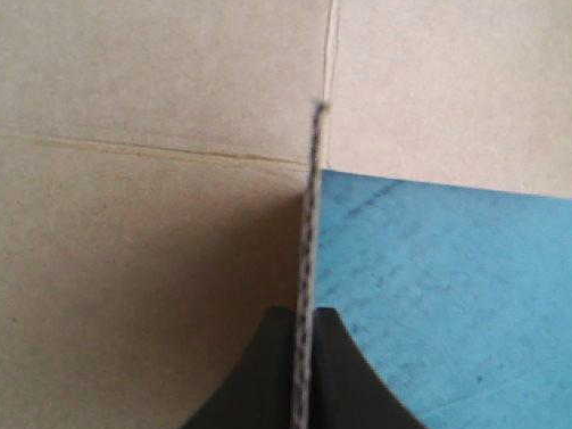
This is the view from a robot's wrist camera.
Question: I want to know how far the point at (467, 308) is from the camera.
Answer: ~20.6 centimetres.

Question: Give the depth of the point at (303, 23) relative to the camera.
Answer: ~18.1 centimetres.

Question: Tell me the distance from the viewpoint to the point at (450, 266).
Answer: ~20.3 centimetres.

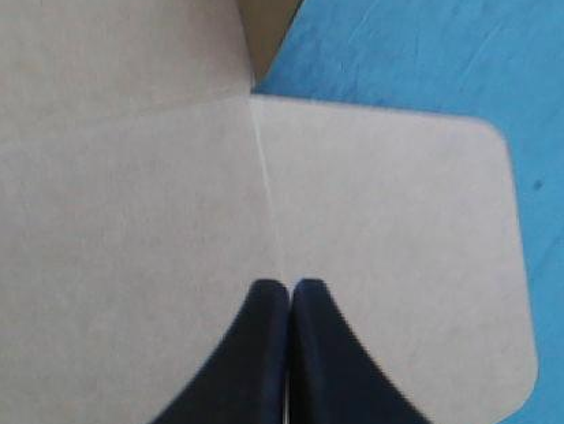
Question: I want to know how far the point at (383, 387) is from the camera.
Answer: ~8.7 centimetres.

Question: Give the depth of the point at (231, 17) relative to the camera.
Answer: ~26.9 centimetres.

Question: Tell me the distance from the viewpoint to the point at (463, 398).
Answer: ~29.7 centimetres.

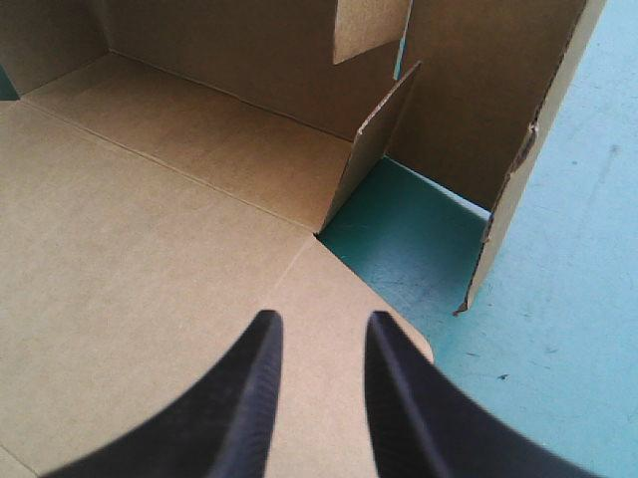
Question: I want to know how far the point at (566, 298) is from the camera.
Answer: ~29.4 centimetres.

Question: Give the depth of the point at (532, 42) relative to the camera.
Answer: ~24.9 centimetres.

Question: Tell me the distance from the viewpoint to the point at (227, 80).
Answer: ~39.6 centimetres.

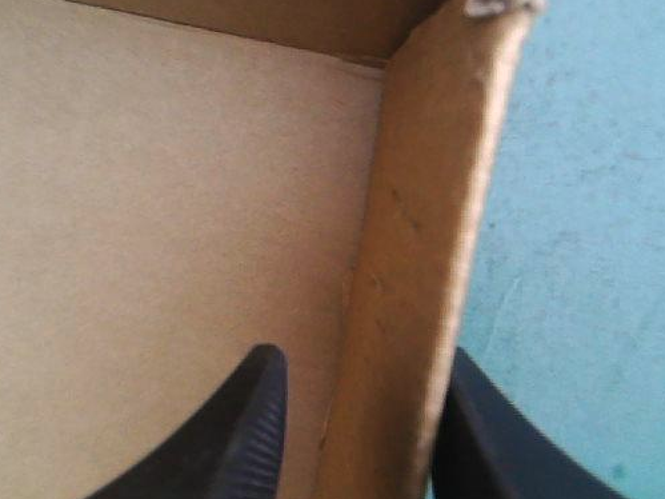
Question: I want to know how far the point at (192, 139) is from the camera.
Answer: ~17.8 centimetres.

Question: Give the depth of the point at (321, 83) relative to the camera.
Answer: ~17.5 centimetres.

Question: Tell me the distance from the viewpoint to the point at (355, 258).
Answer: ~18.3 centimetres.

